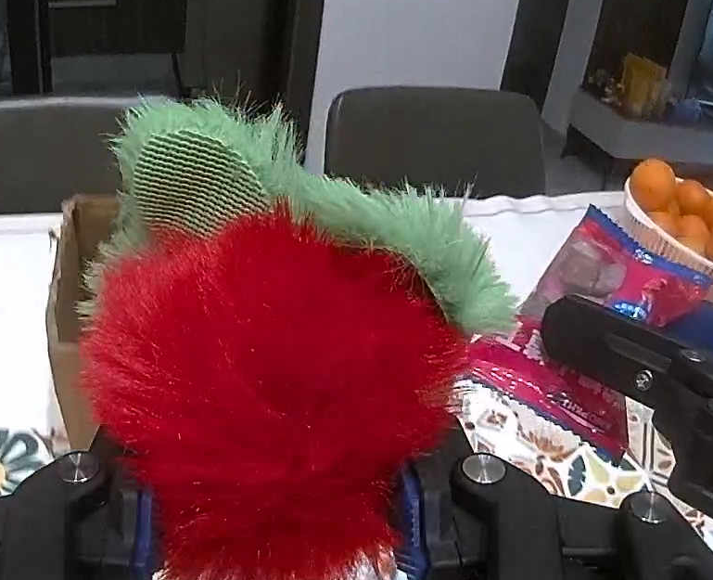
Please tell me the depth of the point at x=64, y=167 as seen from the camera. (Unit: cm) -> 56.9 centimetres
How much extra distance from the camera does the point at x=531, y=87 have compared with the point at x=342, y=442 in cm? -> 292.6 centimetres
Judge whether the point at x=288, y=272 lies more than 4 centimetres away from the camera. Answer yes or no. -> yes
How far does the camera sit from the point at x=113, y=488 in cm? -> 7.9 centimetres
